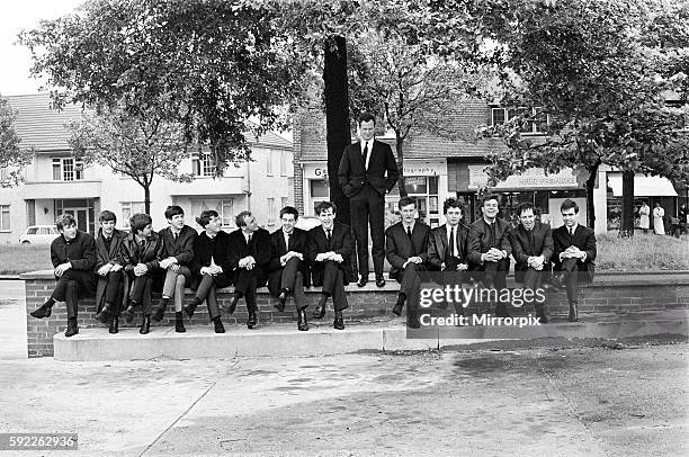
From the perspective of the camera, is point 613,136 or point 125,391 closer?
point 125,391

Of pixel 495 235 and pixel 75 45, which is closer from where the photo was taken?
pixel 495 235

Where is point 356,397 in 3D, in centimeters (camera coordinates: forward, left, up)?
(810, -10, -149)

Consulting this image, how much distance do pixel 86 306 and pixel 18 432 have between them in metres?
4.10

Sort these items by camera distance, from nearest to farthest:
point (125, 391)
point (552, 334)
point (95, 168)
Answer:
point (125, 391)
point (552, 334)
point (95, 168)

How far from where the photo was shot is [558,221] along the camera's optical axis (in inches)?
1708

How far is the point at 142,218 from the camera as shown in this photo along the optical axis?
1103 cm

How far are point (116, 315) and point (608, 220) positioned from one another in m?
36.7

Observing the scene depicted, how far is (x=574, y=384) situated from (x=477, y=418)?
1501 mm

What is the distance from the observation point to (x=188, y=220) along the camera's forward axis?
56.1 metres

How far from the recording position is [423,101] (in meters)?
29.6

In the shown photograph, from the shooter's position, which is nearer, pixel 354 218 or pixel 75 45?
pixel 354 218

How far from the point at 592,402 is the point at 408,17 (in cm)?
549

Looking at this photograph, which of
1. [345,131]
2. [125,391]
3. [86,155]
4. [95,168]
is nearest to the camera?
[125,391]

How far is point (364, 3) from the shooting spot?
34.9 ft

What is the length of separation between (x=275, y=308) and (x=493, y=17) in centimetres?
446

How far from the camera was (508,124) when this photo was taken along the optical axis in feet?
57.3

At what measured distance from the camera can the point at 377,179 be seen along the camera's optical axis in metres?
11.4

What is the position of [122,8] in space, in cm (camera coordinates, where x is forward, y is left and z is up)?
(1324, 319, 316)

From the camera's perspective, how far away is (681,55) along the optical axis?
14891mm

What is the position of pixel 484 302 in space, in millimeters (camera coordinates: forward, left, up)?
(10797, -1640, -863)

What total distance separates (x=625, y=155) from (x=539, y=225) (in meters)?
4.90

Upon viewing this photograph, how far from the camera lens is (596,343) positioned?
34.1 feet
